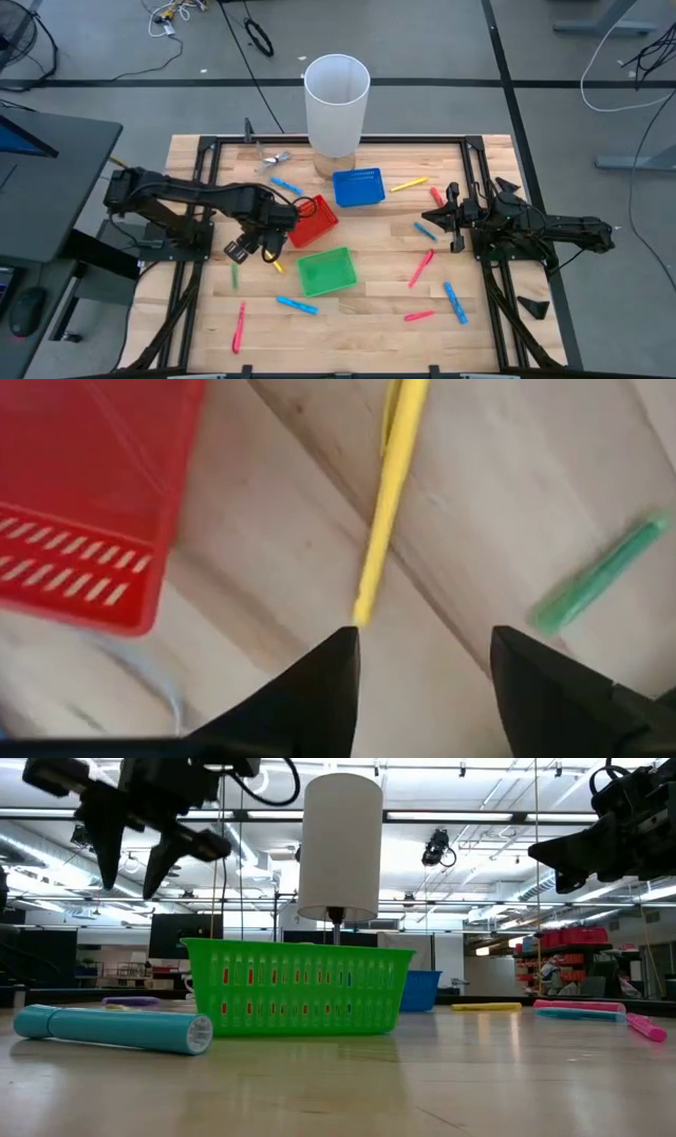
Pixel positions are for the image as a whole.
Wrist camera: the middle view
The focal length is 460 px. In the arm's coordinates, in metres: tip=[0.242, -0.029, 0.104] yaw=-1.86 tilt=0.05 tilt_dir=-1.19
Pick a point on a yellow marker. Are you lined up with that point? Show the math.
Yellow marker: at (391, 473)
Spot straight below the gripper: (398, 533)
Gap right in the picture ≈ -0.003 m
Gap up in the picture ≈ 0.029 m
Picture right, in the arm's axes = (cos(yaw), sin(yaw)) = (cos(-1.86), sin(-1.86)) = (-0.285, -0.958)
Picture up, in the arm's axes = (-sin(yaw), cos(yaw)) = (0.958, -0.285)
Move = gap right × picture right + gap up × picture up = -0.003 × (-0.285, -0.958) + 0.029 × (0.958, -0.285) = (0.029, -0.005) m
Goal = tip + move = (0.242, -0.029) + (0.029, -0.005) = (0.271, -0.034) m
Distance to move = √(0.029² + (-0.005)²) = 0.029 m
Lined up (within 0.02 m)? 0.029 ≥ 0.02, so no
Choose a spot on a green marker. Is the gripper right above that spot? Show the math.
Green marker: at (598, 573)
Spot straight below the gripper: (398, 533)
Gap right in the picture ≈ 0.107 m
Gap up in the picture ≈ -0.026 m
Picture right, in the arm's axes = (cos(yaw), sin(yaw)) = (cos(-1.86), sin(-1.86)) = (-0.285, -0.958)
Picture up, in the arm's axes = (-sin(yaw), cos(yaw)) = (0.958, -0.285)
Move = gap right × picture right + gap up × picture up = 0.107 × (-0.285, -0.958) + (-0.026) × (0.958, -0.285) = (-0.055, -0.095) m
Goal = tip + move = (0.242, -0.029) + (-0.055, -0.095) = (0.187, -0.124) m
Distance to move = √((-0.055)² + (-0.095)²) = 0.110 m
Lined up (within 0.02 m)? 0.110 ≥ 0.02, so no
